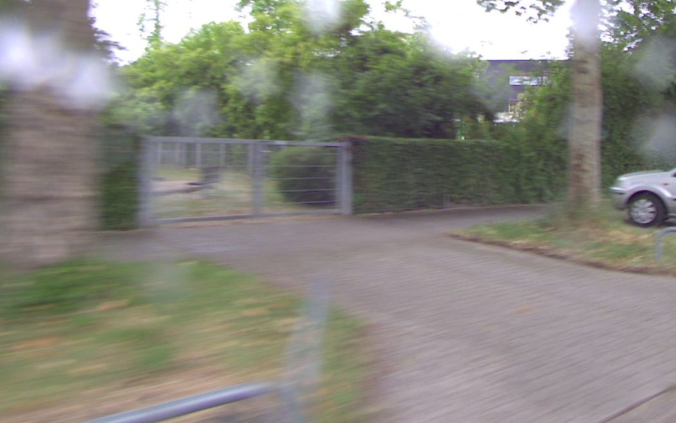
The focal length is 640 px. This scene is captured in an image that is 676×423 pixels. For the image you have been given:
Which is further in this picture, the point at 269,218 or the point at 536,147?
the point at 536,147

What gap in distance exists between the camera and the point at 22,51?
4802mm

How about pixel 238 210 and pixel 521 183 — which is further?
pixel 521 183

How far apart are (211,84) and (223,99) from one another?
2.54ft

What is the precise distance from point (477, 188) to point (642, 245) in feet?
17.2

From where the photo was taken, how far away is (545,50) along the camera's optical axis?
16352 mm

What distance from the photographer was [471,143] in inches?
516

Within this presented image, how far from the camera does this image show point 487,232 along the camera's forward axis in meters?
9.15

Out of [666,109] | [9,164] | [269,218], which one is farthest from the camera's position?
[666,109]

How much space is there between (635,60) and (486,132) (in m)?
5.71

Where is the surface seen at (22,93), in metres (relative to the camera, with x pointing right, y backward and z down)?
(-2.32, -4.80, -0.84)

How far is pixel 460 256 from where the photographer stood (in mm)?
7746

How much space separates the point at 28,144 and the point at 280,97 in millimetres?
16388

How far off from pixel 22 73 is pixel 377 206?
7694 mm

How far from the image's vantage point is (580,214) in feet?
30.6

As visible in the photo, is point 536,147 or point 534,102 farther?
point 534,102

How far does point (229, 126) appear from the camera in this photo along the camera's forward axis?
26.9 m

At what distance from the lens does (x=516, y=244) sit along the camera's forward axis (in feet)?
28.2

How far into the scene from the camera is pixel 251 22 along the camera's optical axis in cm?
1957

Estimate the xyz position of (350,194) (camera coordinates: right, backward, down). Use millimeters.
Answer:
(233, -11371, -301)

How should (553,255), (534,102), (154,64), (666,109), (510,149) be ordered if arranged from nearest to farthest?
(553,255)
(510,149)
(534,102)
(666,109)
(154,64)

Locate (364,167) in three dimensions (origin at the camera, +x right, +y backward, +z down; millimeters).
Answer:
(490, -11475, -776)

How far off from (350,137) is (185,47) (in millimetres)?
17028
